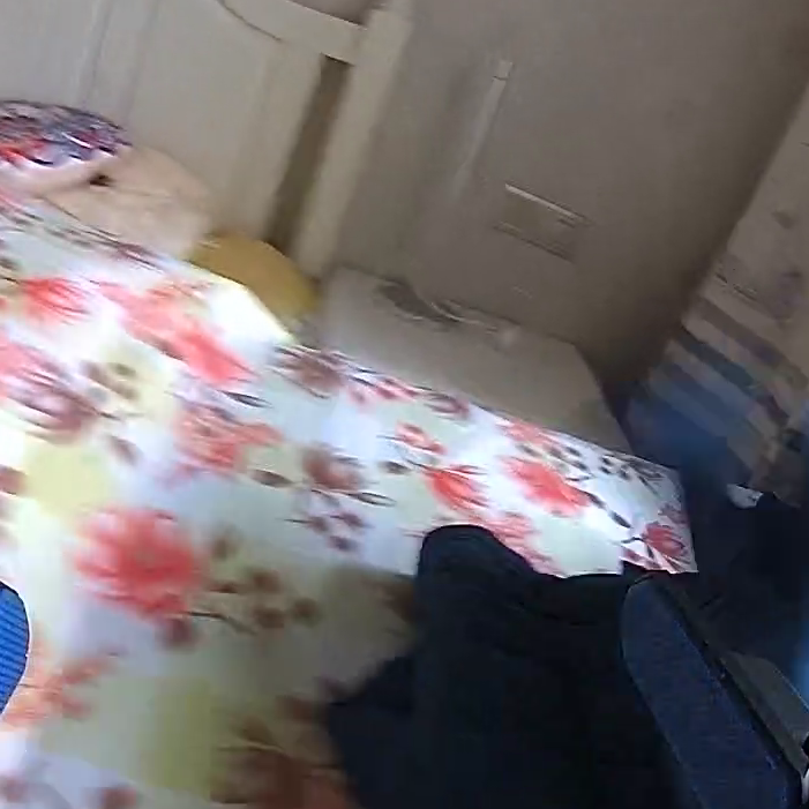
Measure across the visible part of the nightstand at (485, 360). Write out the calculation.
Physical size ≈ 51.6 cm
Edge pixels: (319, 299), (610, 407)
Size in pixels = √((610 - 319)² + (407 - 299)²) = 310 px
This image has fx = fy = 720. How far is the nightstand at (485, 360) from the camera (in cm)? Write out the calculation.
Distance = focal length × physical size / size in pixels = 720 × 51.6 / 310 = 119.8 cm
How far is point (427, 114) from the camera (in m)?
1.165
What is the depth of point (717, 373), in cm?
100.8
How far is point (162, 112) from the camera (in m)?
1.155
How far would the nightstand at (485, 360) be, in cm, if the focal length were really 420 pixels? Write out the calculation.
Distance = focal length × physical size / size in pixels = 420 × 51.6 / 310 = 69.9 cm
